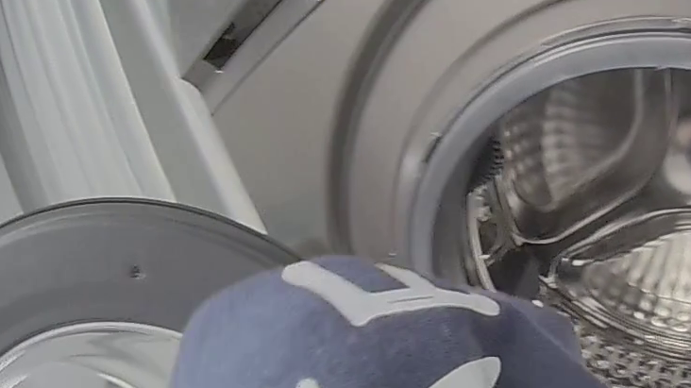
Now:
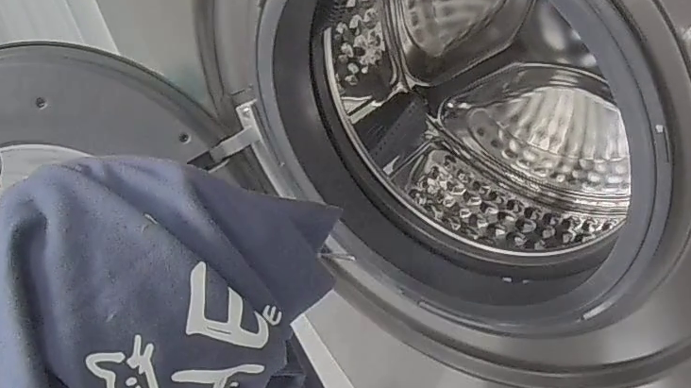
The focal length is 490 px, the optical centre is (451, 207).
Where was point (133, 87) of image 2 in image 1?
[253, 254]
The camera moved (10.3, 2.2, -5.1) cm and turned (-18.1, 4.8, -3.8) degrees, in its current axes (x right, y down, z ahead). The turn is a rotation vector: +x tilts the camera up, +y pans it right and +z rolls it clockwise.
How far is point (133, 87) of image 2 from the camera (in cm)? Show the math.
In image 1: (253, 254)
Lens distortion: too large to triangulate
Depth by eye ≈ 36.2 cm
